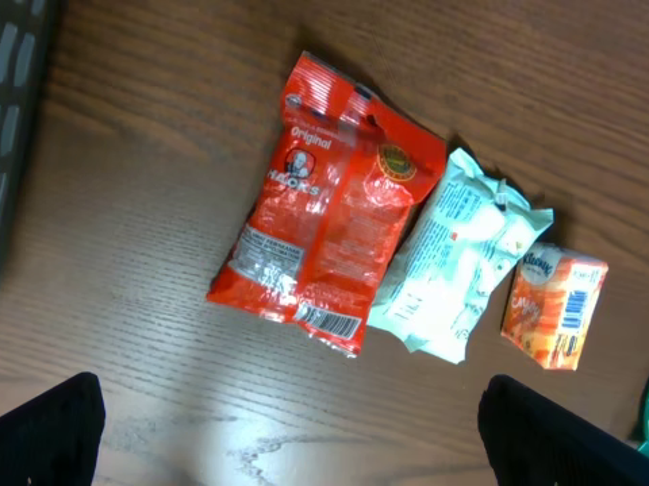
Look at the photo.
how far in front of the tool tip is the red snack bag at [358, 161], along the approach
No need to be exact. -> roughly 18 cm
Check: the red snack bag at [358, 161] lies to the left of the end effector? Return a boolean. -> false
